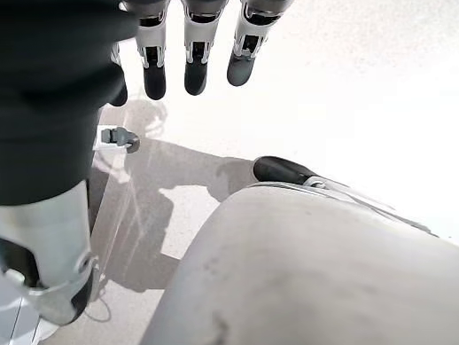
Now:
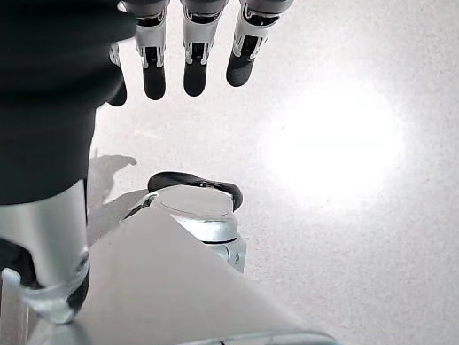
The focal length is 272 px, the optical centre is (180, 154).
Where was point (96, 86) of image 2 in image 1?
on the gripper
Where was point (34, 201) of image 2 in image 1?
on the gripper
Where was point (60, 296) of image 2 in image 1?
on the gripper
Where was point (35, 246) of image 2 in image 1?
on the gripper
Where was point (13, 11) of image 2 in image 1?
on the gripper
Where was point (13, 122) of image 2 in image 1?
on the gripper
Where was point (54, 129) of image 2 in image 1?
on the gripper
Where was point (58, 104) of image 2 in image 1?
on the gripper
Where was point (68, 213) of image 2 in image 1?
on the gripper
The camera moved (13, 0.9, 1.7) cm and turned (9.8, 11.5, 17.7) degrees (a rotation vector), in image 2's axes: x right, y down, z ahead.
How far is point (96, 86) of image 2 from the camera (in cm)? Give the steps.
In image 1: it moves with the camera, so can't triangulate
Estimated depth ≈ 5.6 cm
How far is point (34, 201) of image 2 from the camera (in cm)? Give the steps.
In image 1: it moves with the camera, so can't triangulate
Estimated depth ≈ 6.0 cm
